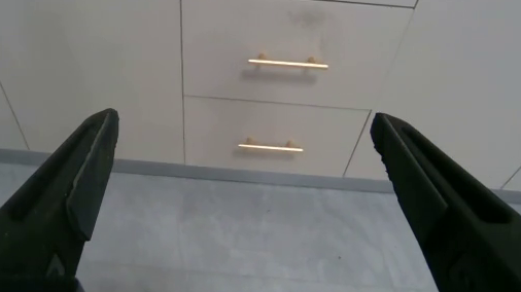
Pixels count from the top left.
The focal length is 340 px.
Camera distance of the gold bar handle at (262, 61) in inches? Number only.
22.5
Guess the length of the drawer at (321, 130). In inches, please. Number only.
14.0
